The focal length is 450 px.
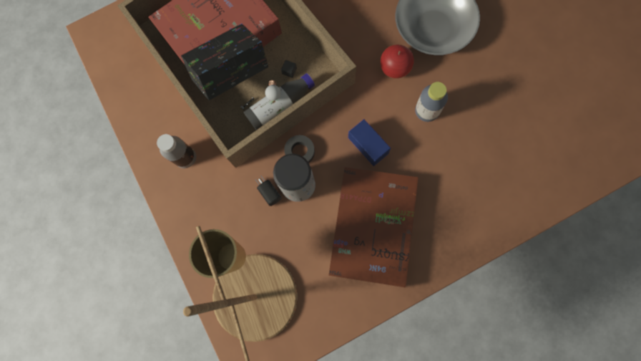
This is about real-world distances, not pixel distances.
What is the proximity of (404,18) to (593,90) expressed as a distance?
1.326 ft

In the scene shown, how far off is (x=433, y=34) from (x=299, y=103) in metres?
0.331

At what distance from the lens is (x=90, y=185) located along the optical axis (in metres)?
1.654

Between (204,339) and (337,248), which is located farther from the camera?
(204,339)

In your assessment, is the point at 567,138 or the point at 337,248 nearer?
the point at 337,248

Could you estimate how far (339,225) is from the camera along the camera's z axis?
0.843m

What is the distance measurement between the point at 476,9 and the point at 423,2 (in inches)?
4.38

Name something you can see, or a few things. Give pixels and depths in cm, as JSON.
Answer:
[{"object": "cube", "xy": [288, 69], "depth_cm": 92.2}, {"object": "book", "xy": [374, 227], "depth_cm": 83.9}, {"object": "box", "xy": [225, 61], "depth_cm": 81.6}]

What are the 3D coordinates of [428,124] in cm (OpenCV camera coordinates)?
(21.6, -11.1, 91.0)

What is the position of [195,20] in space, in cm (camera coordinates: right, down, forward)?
(-25.2, -32.3, 91.8)

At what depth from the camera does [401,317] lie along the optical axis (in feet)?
4.938

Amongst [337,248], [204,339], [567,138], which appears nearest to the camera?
[337,248]

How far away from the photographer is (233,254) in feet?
2.488

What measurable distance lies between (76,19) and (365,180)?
1.550 metres

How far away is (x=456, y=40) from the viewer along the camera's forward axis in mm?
933

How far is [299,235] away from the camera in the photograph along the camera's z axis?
2.877ft

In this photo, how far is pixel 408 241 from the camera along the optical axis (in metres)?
0.831

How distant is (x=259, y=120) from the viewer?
2.896 feet
